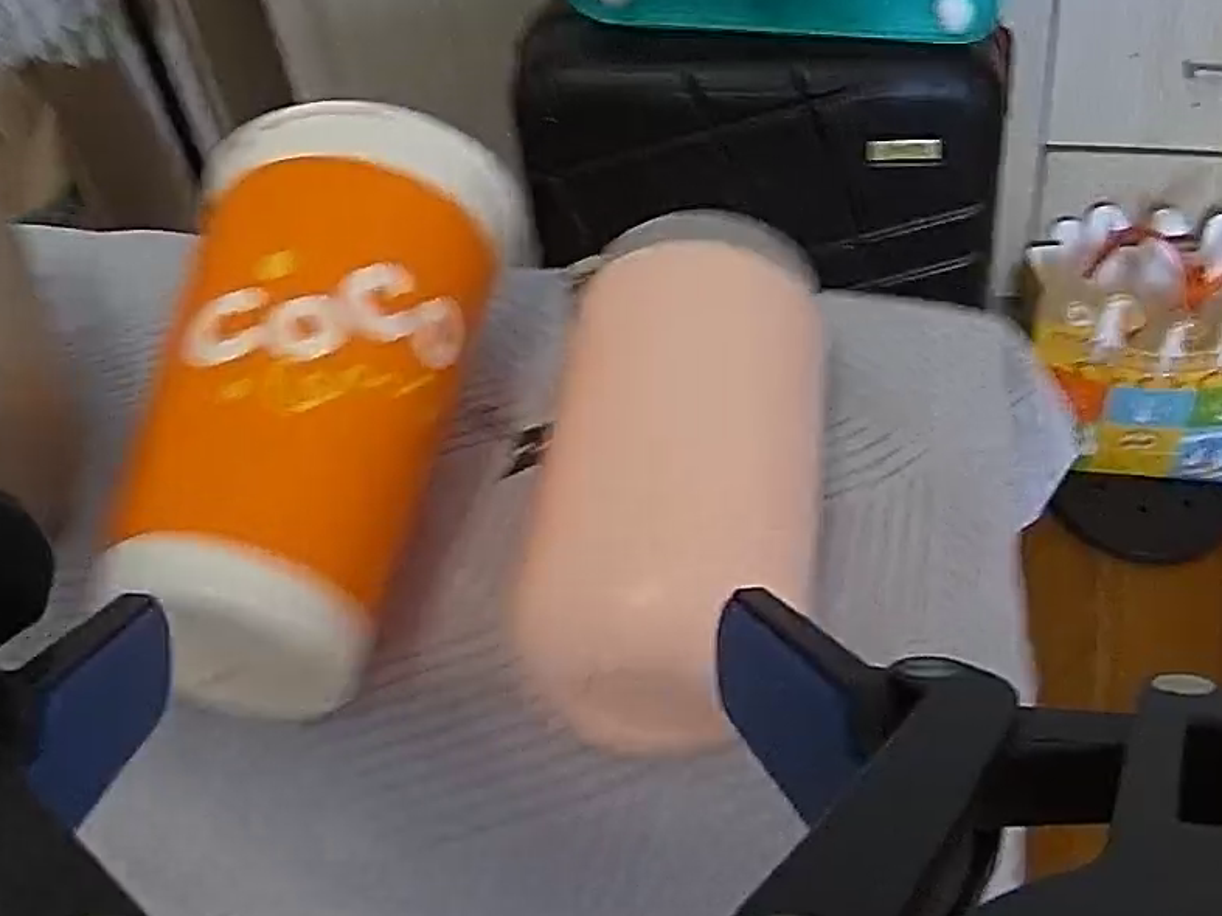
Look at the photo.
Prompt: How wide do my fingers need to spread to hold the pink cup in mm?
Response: Around 56 mm

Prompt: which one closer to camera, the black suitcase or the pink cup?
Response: The pink cup

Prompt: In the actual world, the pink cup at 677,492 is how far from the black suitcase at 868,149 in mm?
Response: Around 591 mm

